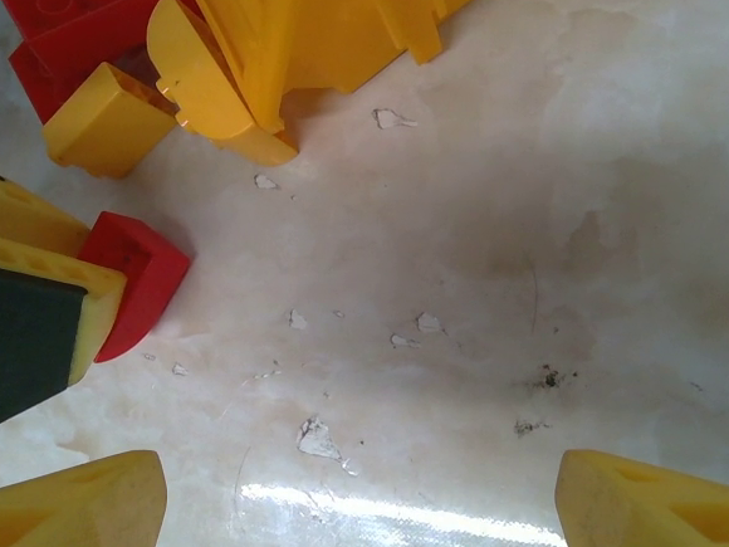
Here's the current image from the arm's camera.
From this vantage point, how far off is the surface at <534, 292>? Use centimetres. 15.3 centimeters
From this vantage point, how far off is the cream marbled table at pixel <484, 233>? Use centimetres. 16.0 centimeters
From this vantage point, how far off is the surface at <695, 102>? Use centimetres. 14.4 centimeters
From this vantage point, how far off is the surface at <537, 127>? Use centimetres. 15.8 centimeters
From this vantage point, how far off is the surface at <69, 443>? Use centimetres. 20.9 centimeters
